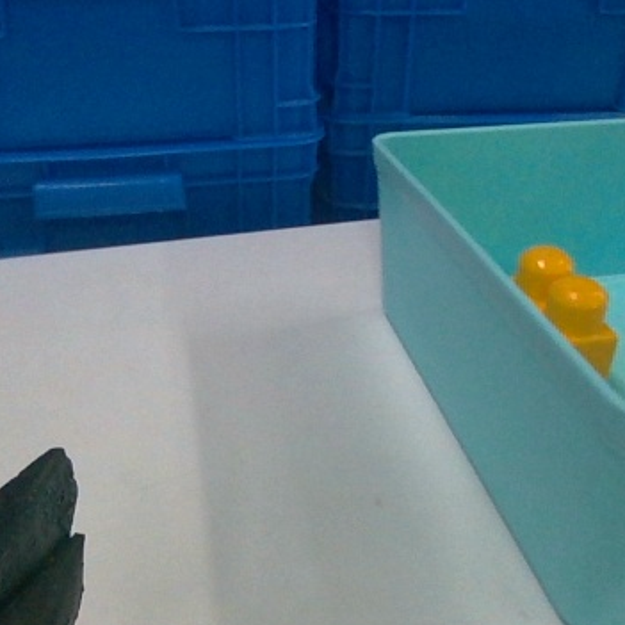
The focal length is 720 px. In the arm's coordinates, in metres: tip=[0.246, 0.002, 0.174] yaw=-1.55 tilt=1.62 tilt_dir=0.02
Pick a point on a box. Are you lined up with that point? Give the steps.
Box: at (508, 440)
Going straight down, the gripper lands: below the picture
Offset right in the picture ≈ 0.063 m
Offset up in the picture ≈ 0.131 m
Picture right, in the arm's axes = (cos(yaw), sin(yaw)) = (cos(-1.55), sin(-1.55)) = (0.021, -1.000)
Picture up, in the arm's axes = (-sin(yaw), cos(yaw)) = (1.000, 0.021)
Move = offset right · picture right + offset up · picture up = 0.063 · (0.021, -1.000) + 0.131 · (1.000, 0.021) = (0.132, -0.060) m
Goal = tip + move = (0.246, 0.002) + (0.132, -0.060) = (0.378, -0.058) m
Distance to move = √(0.132² + (-0.060)²) = 0.145 m
Lined up (within 0.02 m)? 0.145 ≥ 0.02, so no
